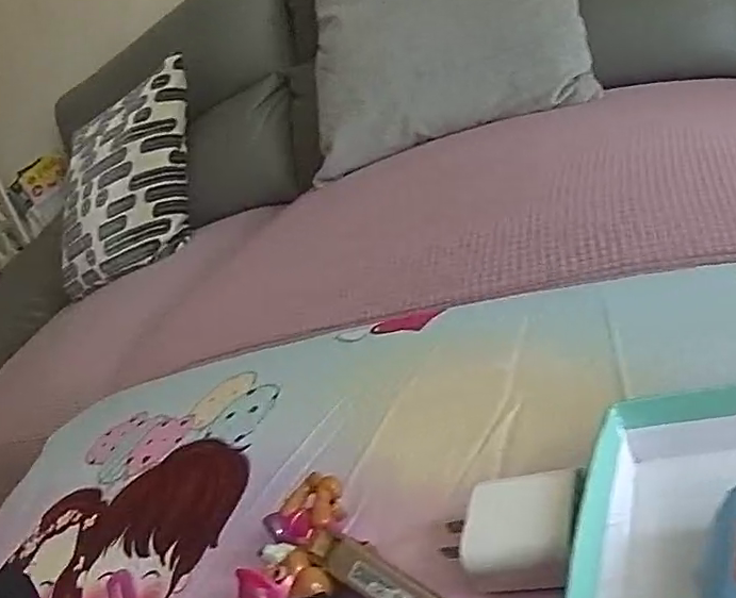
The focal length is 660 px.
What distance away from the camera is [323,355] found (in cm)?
45.6

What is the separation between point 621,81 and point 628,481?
0.738 meters

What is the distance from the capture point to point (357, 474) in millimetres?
322

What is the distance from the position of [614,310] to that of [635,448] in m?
0.124

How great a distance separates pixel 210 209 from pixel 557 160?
2.581 ft

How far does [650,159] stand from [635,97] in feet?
0.782

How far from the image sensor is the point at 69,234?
1.257 metres

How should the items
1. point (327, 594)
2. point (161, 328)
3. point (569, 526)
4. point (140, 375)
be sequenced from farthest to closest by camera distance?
point (161, 328), point (140, 375), point (327, 594), point (569, 526)

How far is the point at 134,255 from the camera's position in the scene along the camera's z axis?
116.8 centimetres

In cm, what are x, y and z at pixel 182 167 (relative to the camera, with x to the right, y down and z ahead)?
(-35.9, -26.0, 120.2)

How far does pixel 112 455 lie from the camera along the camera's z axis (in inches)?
19.67

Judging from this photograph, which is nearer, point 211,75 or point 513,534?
point 513,534

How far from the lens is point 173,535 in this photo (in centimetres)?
36.2

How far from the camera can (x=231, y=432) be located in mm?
424

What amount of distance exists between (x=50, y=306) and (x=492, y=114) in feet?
3.695

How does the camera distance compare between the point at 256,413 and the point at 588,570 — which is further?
the point at 256,413

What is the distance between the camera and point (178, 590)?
1.052 ft

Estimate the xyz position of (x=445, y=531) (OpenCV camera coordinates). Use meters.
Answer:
(0.031, 0.097, 0.260)

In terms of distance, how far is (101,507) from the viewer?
0.436 m

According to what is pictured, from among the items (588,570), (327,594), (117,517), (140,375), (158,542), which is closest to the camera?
(588,570)

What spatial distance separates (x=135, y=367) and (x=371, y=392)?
0.428 metres

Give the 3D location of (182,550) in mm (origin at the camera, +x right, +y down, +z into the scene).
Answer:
(-112, 133, 346)

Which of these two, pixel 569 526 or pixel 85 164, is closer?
pixel 569 526
